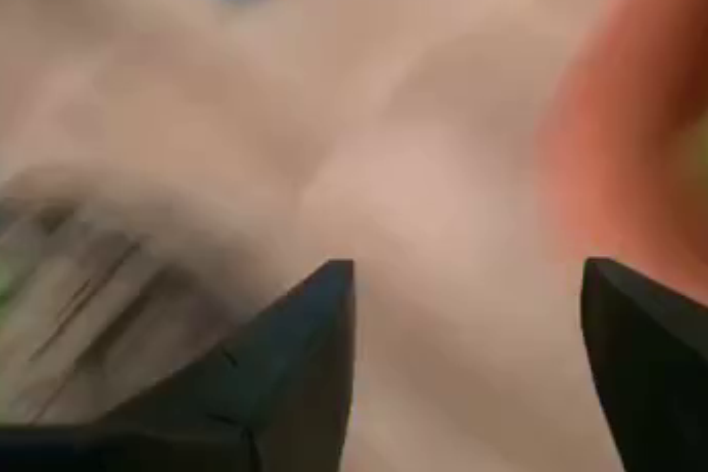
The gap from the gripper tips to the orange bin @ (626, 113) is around 23.1cm.
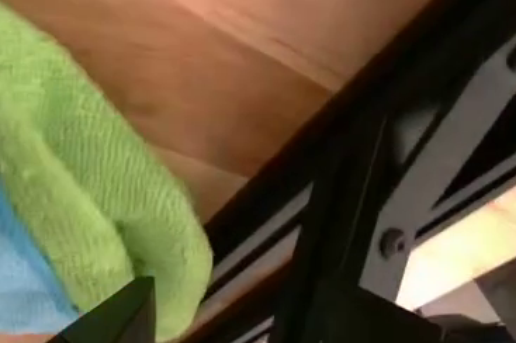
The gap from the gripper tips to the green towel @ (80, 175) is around 5.0cm.
